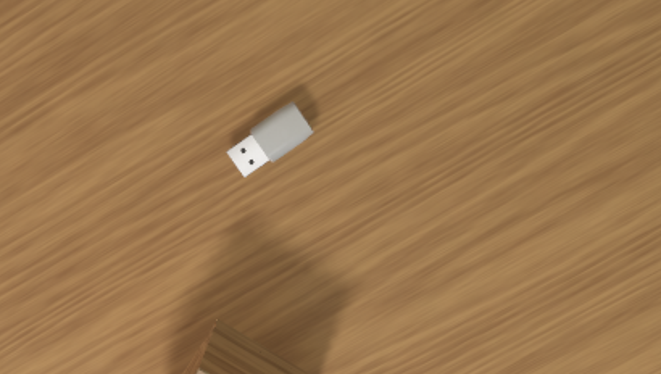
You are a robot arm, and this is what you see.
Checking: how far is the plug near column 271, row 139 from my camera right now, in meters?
0.263 metres

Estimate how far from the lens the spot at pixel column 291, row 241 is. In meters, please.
0.279 metres

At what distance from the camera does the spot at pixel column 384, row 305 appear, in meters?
0.284 metres

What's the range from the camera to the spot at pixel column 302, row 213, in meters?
0.277 metres

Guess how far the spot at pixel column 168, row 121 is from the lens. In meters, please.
0.271 metres

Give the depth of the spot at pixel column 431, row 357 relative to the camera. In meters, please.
0.288 metres

